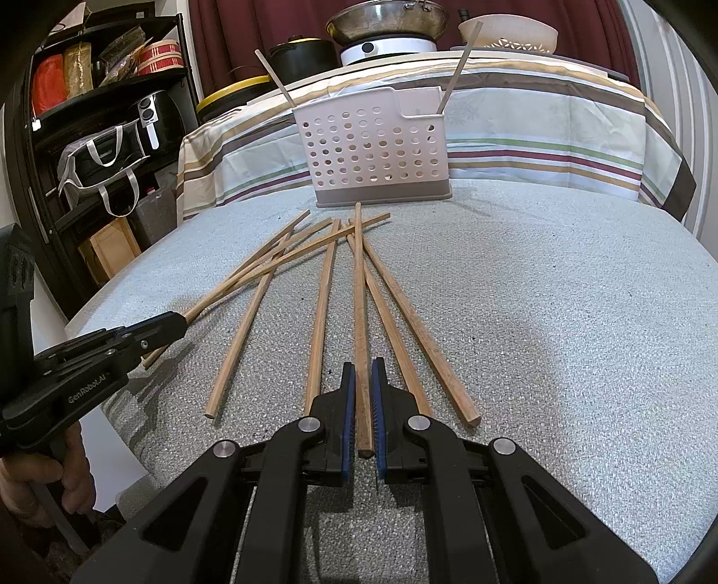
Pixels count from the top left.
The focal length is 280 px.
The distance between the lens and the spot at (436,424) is 7.4 centimeters.
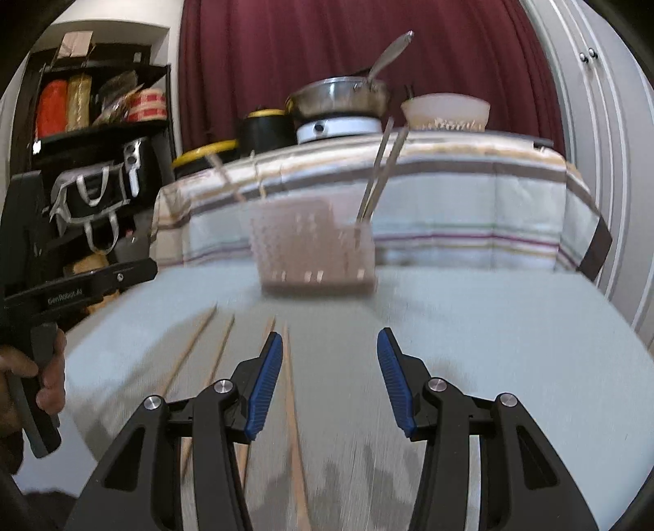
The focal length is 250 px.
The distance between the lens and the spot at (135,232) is 82.3 centimeters.
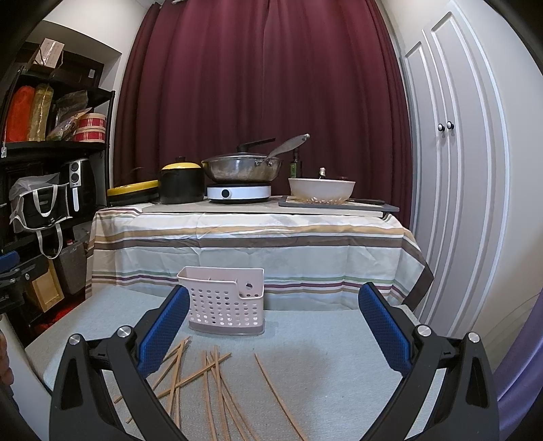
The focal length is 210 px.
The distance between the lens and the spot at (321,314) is 50.1 centimeters.
